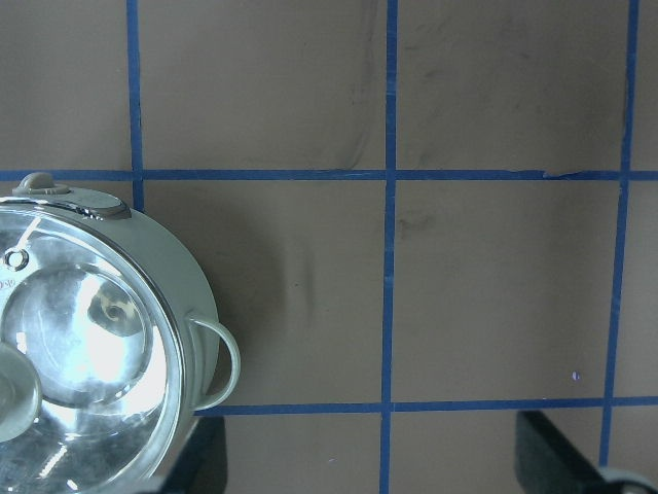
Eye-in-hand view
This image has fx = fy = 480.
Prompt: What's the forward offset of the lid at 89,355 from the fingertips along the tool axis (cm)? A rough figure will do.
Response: ~26 cm.

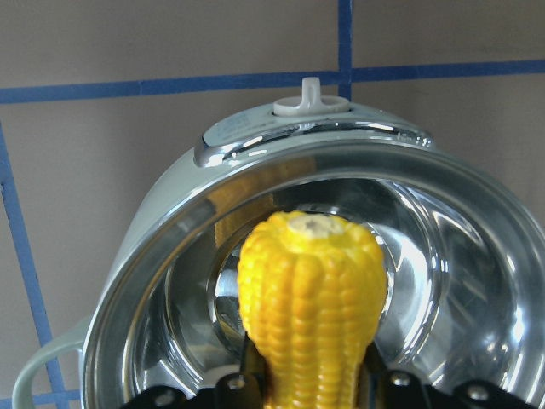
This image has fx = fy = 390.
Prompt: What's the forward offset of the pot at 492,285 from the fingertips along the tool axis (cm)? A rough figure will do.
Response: ~6 cm.

